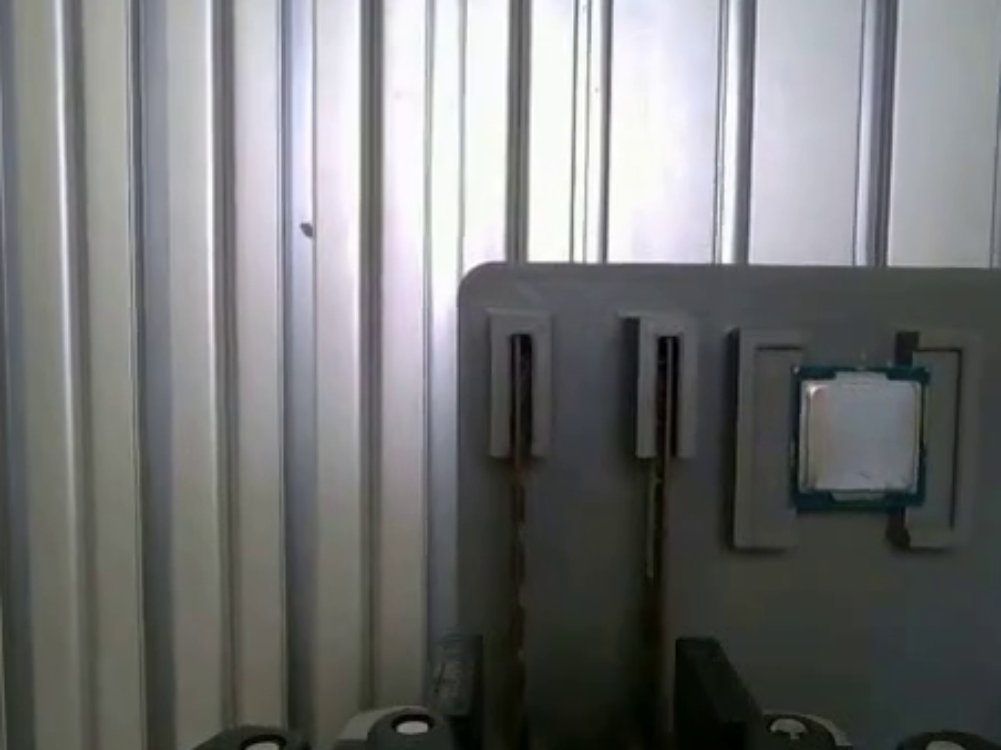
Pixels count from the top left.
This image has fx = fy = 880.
The camera sees the square CPU chip at a depth of 227 millimeters.
The breadth of the square CPU chip is about 34 millimeters.
